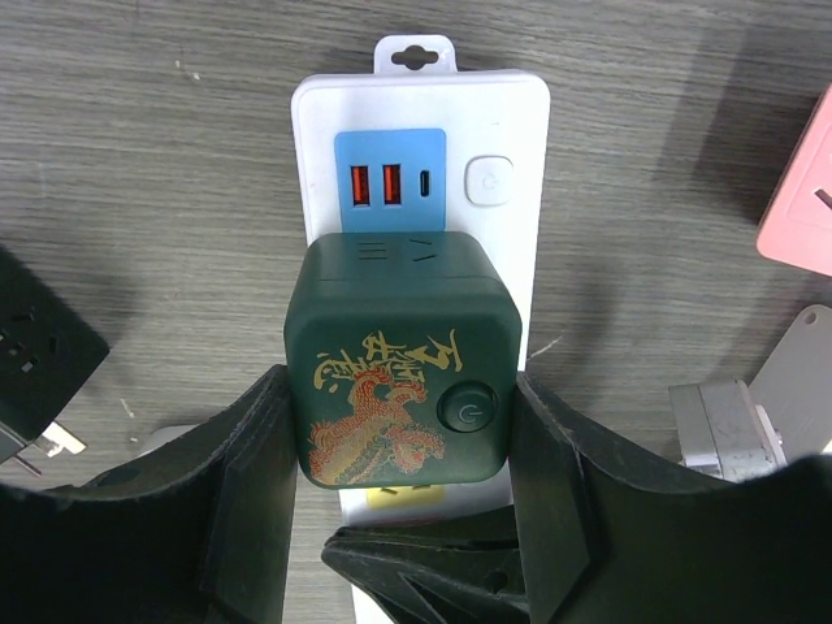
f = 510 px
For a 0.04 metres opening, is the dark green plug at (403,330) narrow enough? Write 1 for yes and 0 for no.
0
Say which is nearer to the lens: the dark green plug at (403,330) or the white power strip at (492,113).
the dark green plug
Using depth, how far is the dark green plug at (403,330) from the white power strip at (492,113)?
around 0.073 metres
